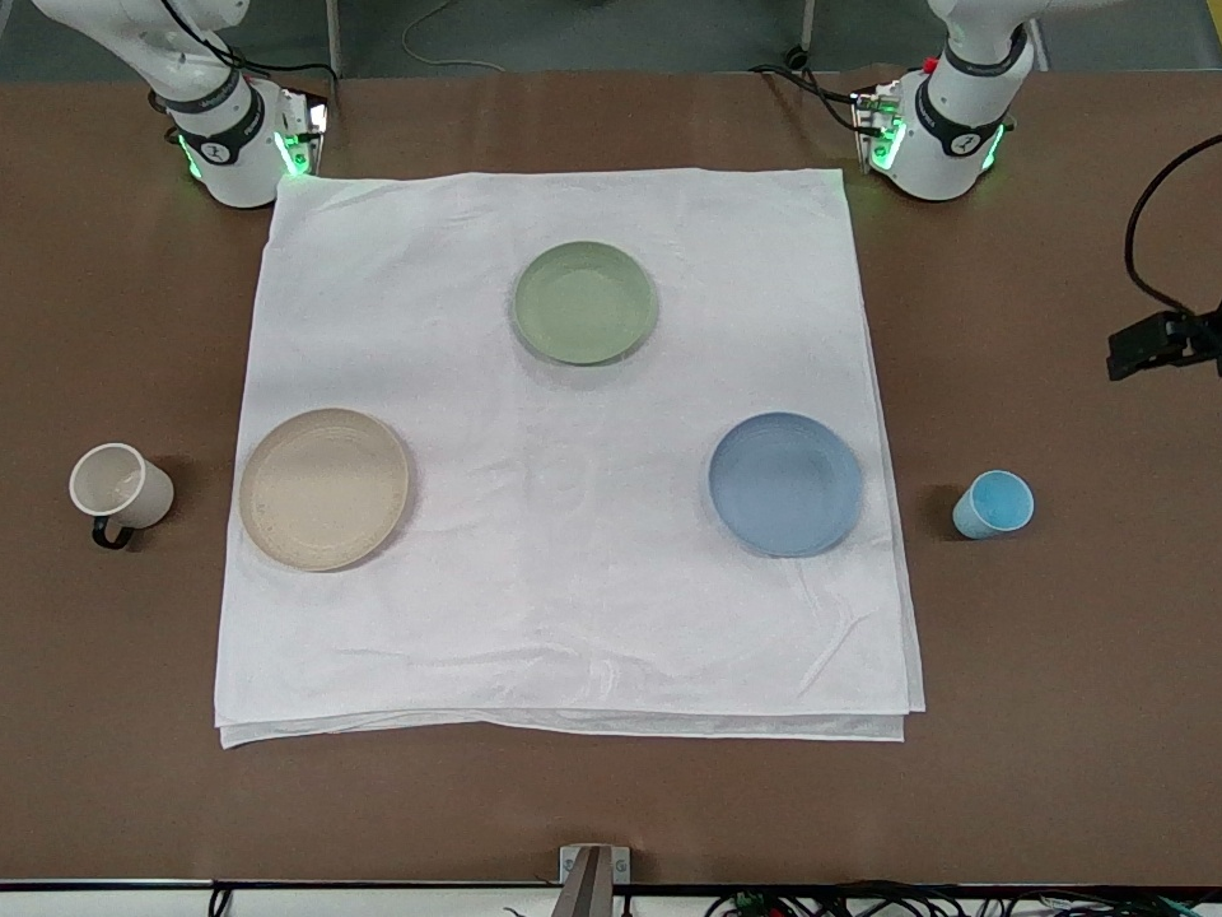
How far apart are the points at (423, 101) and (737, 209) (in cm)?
54.2
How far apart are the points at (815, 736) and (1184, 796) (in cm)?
42.6
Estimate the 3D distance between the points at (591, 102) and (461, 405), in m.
0.56
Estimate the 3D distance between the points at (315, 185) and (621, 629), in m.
0.81
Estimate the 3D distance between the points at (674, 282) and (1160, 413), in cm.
69.1
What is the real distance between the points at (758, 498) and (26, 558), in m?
0.97
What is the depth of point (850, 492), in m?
1.09
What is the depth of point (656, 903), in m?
0.96
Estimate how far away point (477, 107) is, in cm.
134.3
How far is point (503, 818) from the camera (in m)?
0.98
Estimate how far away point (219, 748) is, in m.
1.01
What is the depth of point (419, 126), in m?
1.34
